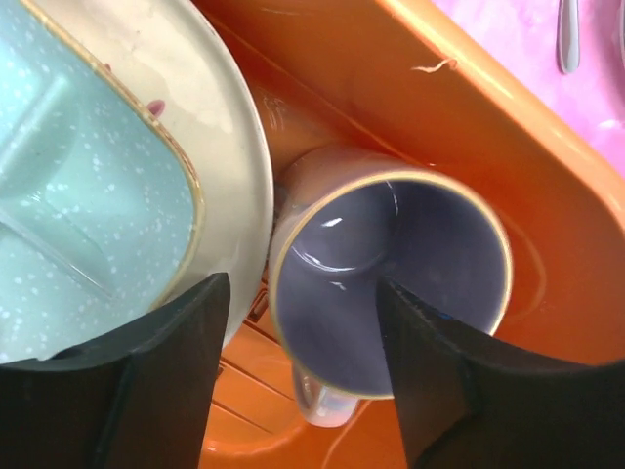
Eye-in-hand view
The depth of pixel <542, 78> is 0.25 m.
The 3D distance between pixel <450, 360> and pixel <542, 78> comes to 0.26 m.
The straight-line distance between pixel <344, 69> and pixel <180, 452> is 0.13 m.
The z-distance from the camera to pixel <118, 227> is 0.14 m.
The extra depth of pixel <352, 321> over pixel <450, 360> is 0.12 m.
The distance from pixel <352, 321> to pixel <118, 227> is 0.12 m.
